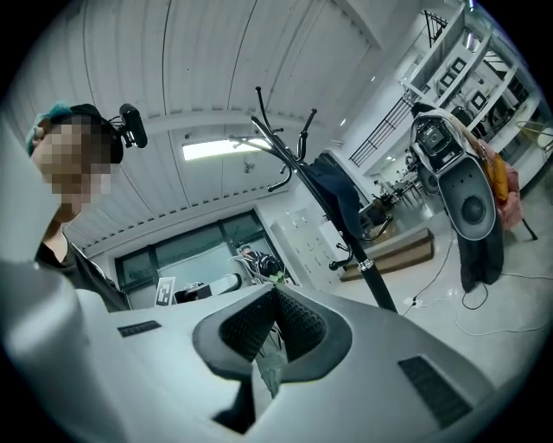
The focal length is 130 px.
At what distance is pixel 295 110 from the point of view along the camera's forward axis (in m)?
1.73

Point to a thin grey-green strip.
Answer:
(270, 368)

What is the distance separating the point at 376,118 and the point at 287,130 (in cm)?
525.2

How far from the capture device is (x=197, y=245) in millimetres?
2661

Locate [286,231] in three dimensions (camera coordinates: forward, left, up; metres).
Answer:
(2.615, -0.202, -0.227)

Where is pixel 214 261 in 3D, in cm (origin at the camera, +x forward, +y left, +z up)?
(263.7, 135.1, -90.9)

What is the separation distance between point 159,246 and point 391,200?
7691mm

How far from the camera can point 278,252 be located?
3018 mm

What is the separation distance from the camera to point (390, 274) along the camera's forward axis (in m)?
1.60

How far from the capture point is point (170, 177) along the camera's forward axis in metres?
1.63

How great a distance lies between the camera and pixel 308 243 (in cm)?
263.3

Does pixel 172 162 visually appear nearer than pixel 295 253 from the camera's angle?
Yes

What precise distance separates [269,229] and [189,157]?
7.331ft

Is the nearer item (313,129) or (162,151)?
(162,151)

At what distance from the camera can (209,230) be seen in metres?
2.90

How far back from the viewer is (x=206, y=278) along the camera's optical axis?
7.984 ft

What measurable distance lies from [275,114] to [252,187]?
69.49 inches

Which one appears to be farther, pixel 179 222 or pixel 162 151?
pixel 179 222
